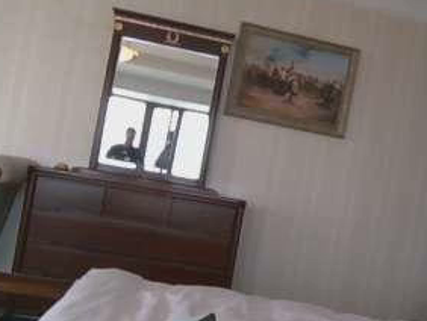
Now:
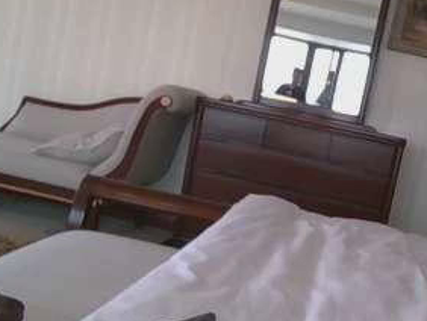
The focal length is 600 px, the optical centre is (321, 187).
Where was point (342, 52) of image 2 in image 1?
[182, 111]
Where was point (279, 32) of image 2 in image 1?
[116, 93]
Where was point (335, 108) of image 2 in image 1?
[176, 171]
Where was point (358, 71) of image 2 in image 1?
[197, 132]
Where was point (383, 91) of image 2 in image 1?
[222, 154]
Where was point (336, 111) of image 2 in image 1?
[177, 175]
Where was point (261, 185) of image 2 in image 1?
[100, 254]
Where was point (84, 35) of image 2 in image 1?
out of view
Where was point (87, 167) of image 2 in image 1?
out of view
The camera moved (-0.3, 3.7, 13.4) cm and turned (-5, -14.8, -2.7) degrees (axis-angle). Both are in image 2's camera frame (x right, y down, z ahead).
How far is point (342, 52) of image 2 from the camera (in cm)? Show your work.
Match in image 1: (182, 111)
Lens distortion: small
With the camera's turn undone = (182, 111) rotated by (5, 14.8, 2.7) degrees = (343, 57)
Parallax in y = 57 - 52 = 5 px, too small to triangulate
Depth by eye ≈ 355.9 cm
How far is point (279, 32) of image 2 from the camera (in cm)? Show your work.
Match in image 1: (116, 93)
Lens distortion: small
With the camera's turn undone = (116, 93) rotated by (5, 14.8, 2.7) degrees = (282, 39)
Parallax in y = 39 - 32 = 7 px, too small to triangulate
Depth by eye ≈ 355.1 cm
